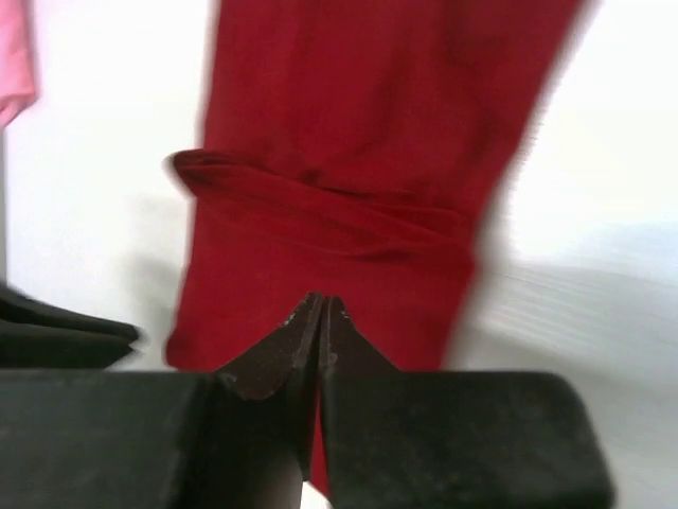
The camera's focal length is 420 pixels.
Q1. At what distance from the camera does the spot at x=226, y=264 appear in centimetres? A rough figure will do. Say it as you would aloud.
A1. thirty-four centimetres

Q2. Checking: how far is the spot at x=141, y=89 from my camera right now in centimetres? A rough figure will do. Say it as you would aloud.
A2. forty centimetres

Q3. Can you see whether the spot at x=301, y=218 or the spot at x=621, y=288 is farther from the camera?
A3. the spot at x=301, y=218

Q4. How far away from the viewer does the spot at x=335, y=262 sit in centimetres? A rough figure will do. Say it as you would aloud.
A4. twenty-seven centimetres

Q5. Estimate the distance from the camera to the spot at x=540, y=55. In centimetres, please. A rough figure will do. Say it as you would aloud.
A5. nineteen centimetres

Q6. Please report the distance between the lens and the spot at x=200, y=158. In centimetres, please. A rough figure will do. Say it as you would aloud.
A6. thirty-four centimetres

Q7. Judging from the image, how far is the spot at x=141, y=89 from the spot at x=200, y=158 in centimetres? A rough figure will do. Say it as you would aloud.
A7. fourteen centimetres

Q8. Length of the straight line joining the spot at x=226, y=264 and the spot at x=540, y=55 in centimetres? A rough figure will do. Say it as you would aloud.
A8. twenty-six centimetres

